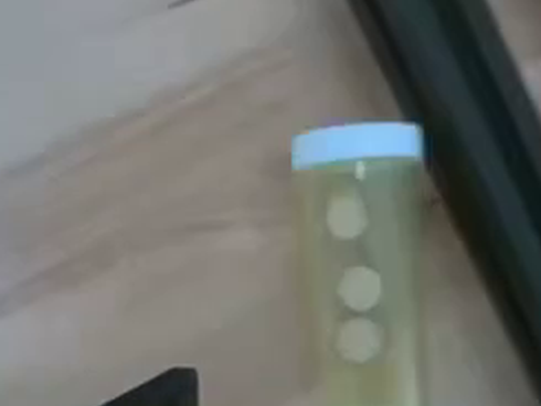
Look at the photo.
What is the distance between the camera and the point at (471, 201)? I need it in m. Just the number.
0.159
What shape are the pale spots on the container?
The pale spots are round.
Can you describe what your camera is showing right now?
The view is blurry and shows a translucent, yellowish-green container with a light blue lid and three pale round spots down its side. It is on a beige and greyish surface with soft streaks. A long dark bar runs diagonally along the right side, and a black tip pokes in at the bottom edge.
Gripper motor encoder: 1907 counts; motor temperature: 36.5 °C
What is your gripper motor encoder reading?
My gripper motor encoder reads 1907 counts.
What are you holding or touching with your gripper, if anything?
Nothing that I can see.
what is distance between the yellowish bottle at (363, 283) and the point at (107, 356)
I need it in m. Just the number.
0.058
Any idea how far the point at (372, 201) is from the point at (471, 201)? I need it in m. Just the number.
0.022
